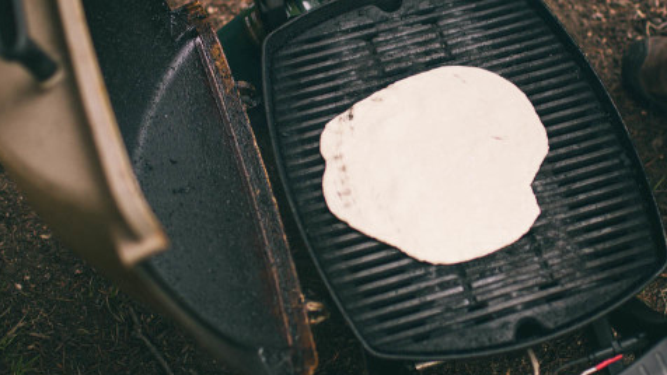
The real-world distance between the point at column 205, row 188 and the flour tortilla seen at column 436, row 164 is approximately 23.3 cm.
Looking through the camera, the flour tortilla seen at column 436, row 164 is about 87.4 cm away.
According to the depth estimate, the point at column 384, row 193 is 85.3 cm from the camera.
